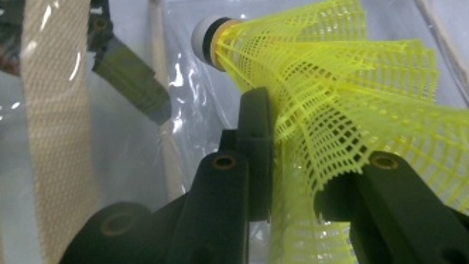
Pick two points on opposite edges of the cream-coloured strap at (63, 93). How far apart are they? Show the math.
Real size ≈ 1.9 cm
Edge pixels: (24, 93), (86, 94)
Apparent size = √((86 - 24)² + (94 - 93)²) = 62 px
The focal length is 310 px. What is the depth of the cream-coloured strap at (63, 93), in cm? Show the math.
Distance from the camera = focal length · real size / apparent size = 310 · 1.9 / 62 = 9.5 cm
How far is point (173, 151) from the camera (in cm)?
20.5
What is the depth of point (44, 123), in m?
0.097
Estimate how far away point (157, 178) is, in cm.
20.8
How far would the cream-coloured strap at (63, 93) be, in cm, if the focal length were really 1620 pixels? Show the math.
Distance from the camera = focal length · real size / apparent size = 1620 · 1.9 / 62 = 49.6 cm
